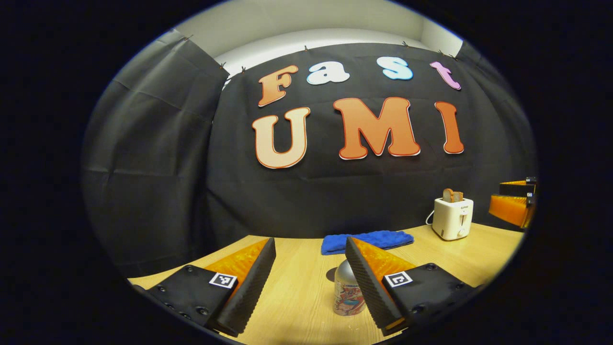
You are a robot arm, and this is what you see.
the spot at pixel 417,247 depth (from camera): 395 millimeters
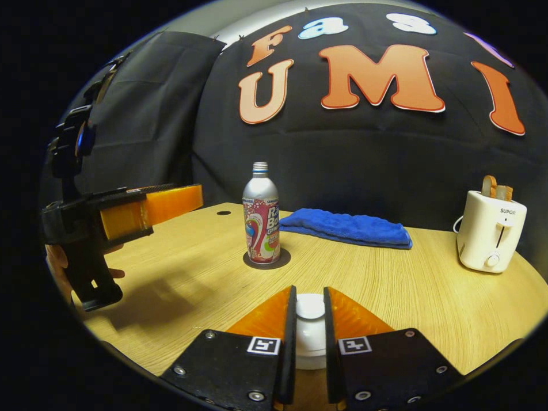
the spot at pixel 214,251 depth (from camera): 377 millimeters
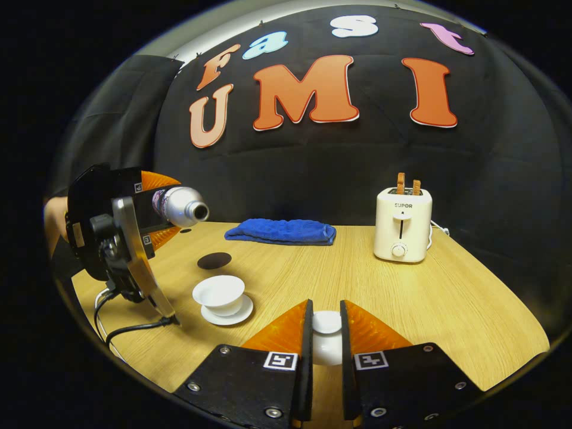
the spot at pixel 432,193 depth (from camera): 440 millimeters
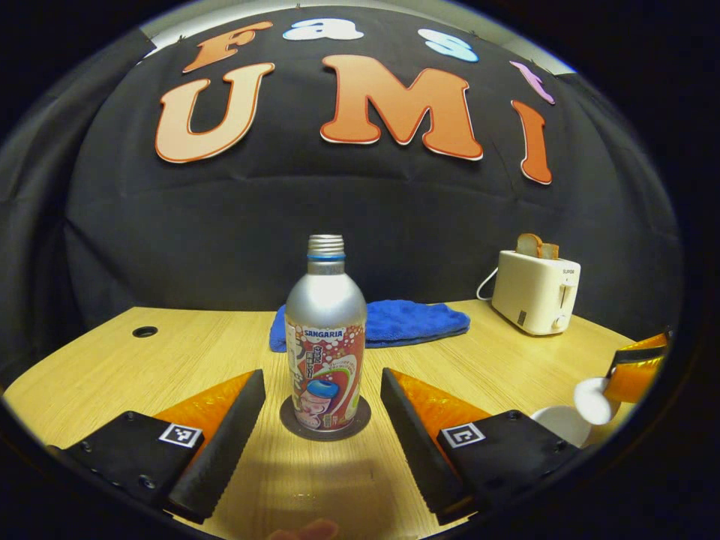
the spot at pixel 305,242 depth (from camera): 228 millimeters
